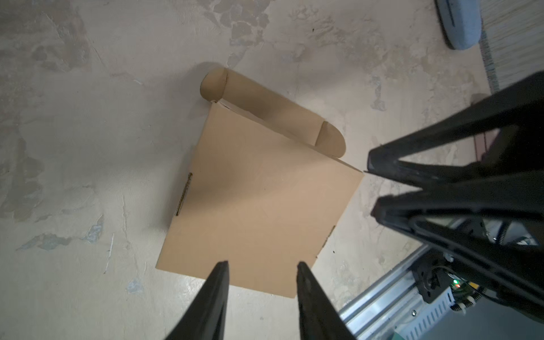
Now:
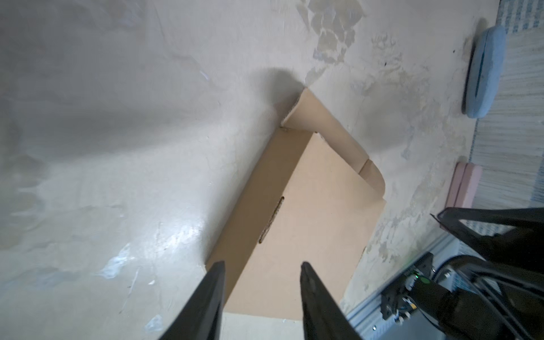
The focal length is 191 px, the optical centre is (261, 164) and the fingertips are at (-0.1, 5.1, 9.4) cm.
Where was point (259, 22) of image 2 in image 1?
[173, 34]
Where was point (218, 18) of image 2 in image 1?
[140, 41]
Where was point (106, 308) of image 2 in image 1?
[93, 268]
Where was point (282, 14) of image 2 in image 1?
[191, 23]
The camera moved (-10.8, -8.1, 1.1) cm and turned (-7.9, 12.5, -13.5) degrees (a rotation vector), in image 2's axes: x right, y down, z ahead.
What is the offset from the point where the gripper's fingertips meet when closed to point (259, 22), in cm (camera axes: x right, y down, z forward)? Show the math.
Match in image 1: (173, 34)
Lens distortion: small
With the camera's turn undone = (173, 34) rotated by (7.9, -12.5, 13.5) degrees = (147, -58)
Shift in x = 147 - 259 = -112 px
Pixels from centre = 147 - 261 = -114 px
Depth = (focal length * move right - pixels from centre * move ahead) / shift = (191 * (-10.8) - (-114) * 1.1) / (-112) = (-2062.8 - (-125.4)) / (-112) = -1937.4 / (-112) = 17.3 cm
Right of the camera ~ -0.1 cm
Down from the camera ~ -12.0 cm
Offset = (right, down, depth) - fingertips = (-0.1, -12.0, 17.3) - (-0.1, 5.1, 9.4) = (0.0, -17.1, 7.9) cm
Between the fingers? no
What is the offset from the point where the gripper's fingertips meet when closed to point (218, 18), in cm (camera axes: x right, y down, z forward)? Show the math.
Match in image 1: (140, 41)
Lens distortion: small
With the camera's turn undone = (140, 41) rotated by (7.9, -12.5, 13.5) degrees = (98, -69)
Shift in x = 98 - 218 = -120 px
Pixels from centre = 98 - 261 = -163 px
Depth = (focal length * move right - pixels from centre * move ahead) / shift = (191 * (-10.8) - (-163) * 1.1) / (-120) = (-2062.8 - (-179.3)) / (-120) = -1883.5 / (-120) = 15.7 cm
Right of the camera ~ -3.5 cm
Down from the camera ~ -11.2 cm
Offset = (right, down, depth) - fingertips = (-3.5, -11.2, 15.7) - (-0.1, 5.1, 9.4) = (-3.4, -16.3, 6.3) cm
Between the fingers? no
